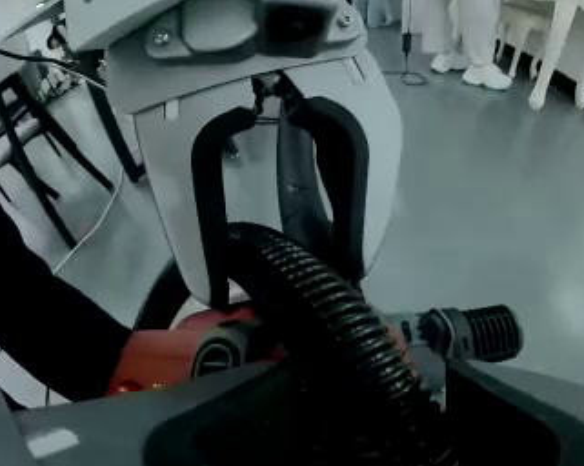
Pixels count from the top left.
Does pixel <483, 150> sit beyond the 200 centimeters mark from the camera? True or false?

false

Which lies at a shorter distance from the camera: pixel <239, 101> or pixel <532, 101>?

pixel <239, 101>

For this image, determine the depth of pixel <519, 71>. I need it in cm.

122.1

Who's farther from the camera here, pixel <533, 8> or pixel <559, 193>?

pixel <533, 8>

